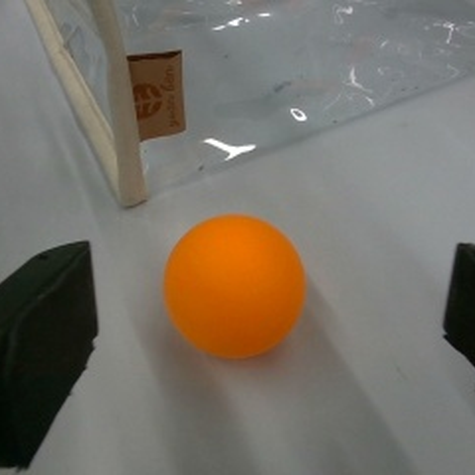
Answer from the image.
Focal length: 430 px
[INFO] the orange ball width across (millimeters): 38
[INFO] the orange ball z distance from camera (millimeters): 106
